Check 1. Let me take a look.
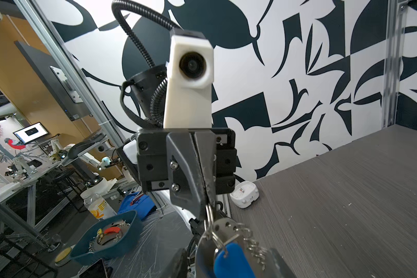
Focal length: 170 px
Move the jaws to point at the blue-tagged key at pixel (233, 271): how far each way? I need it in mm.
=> 5 mm right; 2 mm down.
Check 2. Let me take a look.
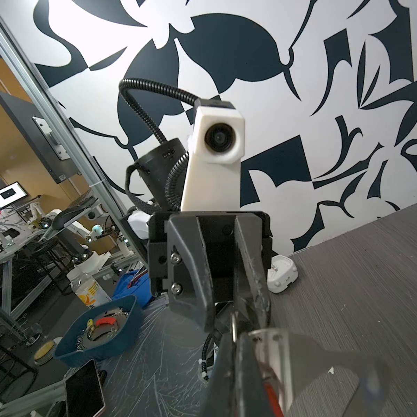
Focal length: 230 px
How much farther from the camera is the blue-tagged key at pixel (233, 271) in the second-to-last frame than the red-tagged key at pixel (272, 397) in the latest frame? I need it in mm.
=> 26 mm.
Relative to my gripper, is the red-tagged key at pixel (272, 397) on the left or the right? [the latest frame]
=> Right.
